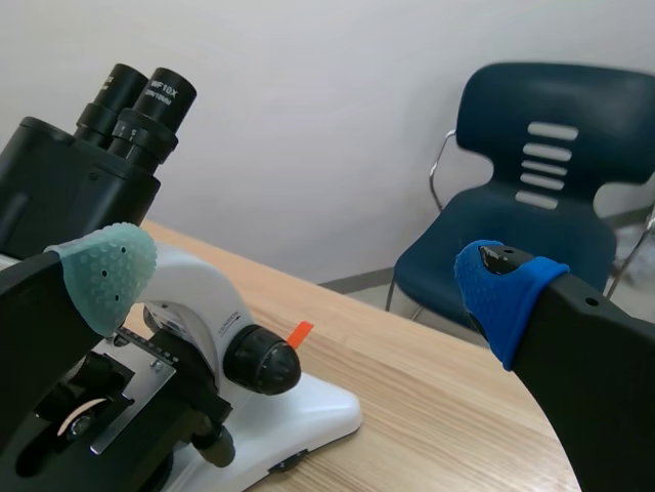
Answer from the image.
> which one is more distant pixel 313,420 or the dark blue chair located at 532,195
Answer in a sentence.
Depth comparison of pixel 313,420 and the dark blue chair located at 532,195: the farther is the dark blue chair located at 532,195.
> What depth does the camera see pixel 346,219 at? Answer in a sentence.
Along the camera's viewing axis, pixel 346,219 is 134.0 cm out.
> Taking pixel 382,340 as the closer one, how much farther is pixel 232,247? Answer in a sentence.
Pixel 232,247 is farther from the camera than pixel 382,340 by 82.2 cm.
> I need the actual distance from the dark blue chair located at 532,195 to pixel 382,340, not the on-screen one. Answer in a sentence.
A string stretched from the dark blue chair located at 532,195 to pixel 382,340 would measure 82.6 cm.
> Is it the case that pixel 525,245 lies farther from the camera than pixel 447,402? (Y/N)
Y
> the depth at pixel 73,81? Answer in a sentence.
Pixel 73,81 is at a depth of 93.7 cm.
